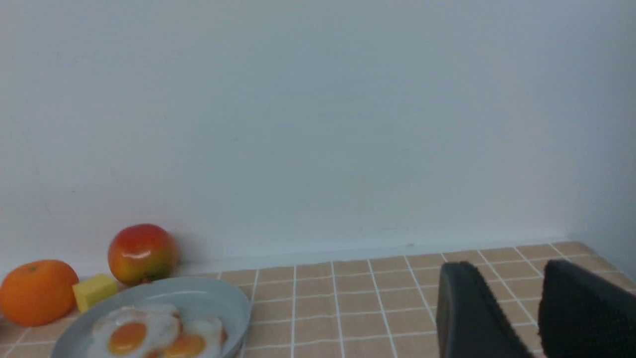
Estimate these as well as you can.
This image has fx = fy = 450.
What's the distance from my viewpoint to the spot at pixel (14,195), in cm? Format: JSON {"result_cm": 57.5}
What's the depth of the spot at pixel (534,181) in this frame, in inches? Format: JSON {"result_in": 23.2}
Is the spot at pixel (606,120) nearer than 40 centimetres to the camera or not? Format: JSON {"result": false}
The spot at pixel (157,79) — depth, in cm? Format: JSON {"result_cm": 52.8}
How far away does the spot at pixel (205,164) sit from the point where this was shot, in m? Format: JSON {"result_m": 0.567}
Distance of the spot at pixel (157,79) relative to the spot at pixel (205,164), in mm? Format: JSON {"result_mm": 115}
